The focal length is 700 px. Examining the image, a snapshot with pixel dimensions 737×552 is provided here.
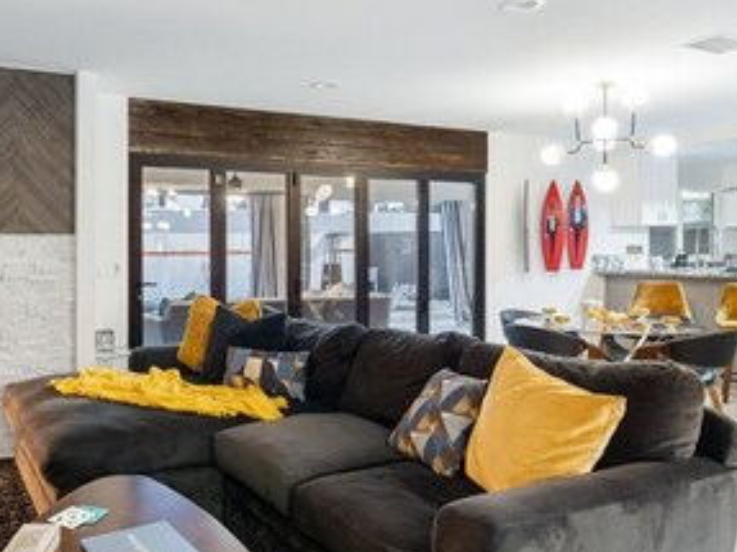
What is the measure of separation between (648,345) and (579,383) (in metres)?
2.58

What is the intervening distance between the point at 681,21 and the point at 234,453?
3.11 m

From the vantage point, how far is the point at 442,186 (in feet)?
23.1

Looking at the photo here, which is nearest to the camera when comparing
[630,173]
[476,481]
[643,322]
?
[476,481]

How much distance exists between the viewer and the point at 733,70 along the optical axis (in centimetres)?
507

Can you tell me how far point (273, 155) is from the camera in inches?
228

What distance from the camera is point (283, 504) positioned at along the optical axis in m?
2.55

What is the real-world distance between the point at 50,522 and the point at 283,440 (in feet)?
3.59

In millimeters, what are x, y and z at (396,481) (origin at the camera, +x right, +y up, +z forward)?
(72, -706, 2521)

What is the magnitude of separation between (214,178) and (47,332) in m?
1.90

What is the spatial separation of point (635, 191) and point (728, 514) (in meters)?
6.39

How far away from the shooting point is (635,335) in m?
4.99

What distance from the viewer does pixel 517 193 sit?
7513mm

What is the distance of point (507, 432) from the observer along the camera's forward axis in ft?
8.04

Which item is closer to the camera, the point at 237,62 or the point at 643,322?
the point at 237,62

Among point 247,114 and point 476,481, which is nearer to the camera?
point 476,481

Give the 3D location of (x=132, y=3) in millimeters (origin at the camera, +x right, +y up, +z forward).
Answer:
(-1132, 1305, 3164)

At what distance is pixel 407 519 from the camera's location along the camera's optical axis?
2.18 meters

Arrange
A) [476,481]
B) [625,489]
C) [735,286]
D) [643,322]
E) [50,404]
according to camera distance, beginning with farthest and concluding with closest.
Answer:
[735,286]
[643,322]
[50,404]
[476,481]
[625,489]

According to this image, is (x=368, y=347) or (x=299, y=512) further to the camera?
(x=368, y=347)

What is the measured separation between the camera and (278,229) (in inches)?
232

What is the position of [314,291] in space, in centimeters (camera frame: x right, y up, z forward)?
(-51, -13, 618)

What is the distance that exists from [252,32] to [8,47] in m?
1.43
